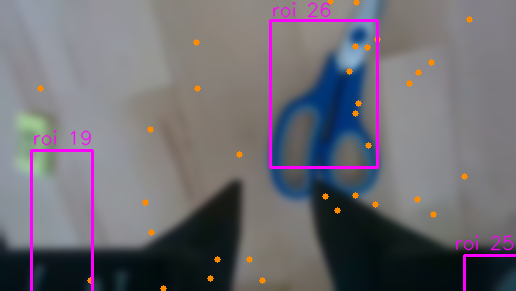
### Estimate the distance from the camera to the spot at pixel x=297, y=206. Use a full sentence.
From the lens, the spot at pixel x=297, y=206 is about 21.5 cm away.

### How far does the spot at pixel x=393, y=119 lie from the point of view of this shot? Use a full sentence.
From where the picture was taken, the spot at pixel x=393, y=119 is about 19.1 cm away.

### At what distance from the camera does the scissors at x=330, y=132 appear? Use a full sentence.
In this image, the depth of the scissors at x=330, y=132 is roughly 19.1 cm.

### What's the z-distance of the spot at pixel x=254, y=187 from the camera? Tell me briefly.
The spot at pixel x=254, y=187 sits 21.5 cm from the camera.

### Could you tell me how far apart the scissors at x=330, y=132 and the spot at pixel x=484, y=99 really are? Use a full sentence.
The 3D distance between the scissors at x=330, y=132 and the spot at pixel x=484, y=99 comes to 11.0 cm.

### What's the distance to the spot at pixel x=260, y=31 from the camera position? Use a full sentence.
The range from the camera to the spot at pixel x=260, y=31 is 18.5 cm.

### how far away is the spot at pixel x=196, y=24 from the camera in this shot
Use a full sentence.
The depth at the spot at pixel x=196, y=24 is 18.7 cm.

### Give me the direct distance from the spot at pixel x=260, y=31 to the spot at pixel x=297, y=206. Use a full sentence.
Measured in 3D, the distance from the spot at pixel x=260, y=31 to the spot at pixel x=297, y=206 is 13.8 cm.

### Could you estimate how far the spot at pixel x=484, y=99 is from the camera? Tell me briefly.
The depth of the spot at pixel x=484, y=99 is 18.3 cm.

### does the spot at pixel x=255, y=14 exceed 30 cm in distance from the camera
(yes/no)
No

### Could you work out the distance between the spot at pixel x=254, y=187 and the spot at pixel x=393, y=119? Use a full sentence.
Taking depth into account, the spot at pixel x=254, y=187 and the spot at pixel x=393, y=119 are 11.9 cm apart.

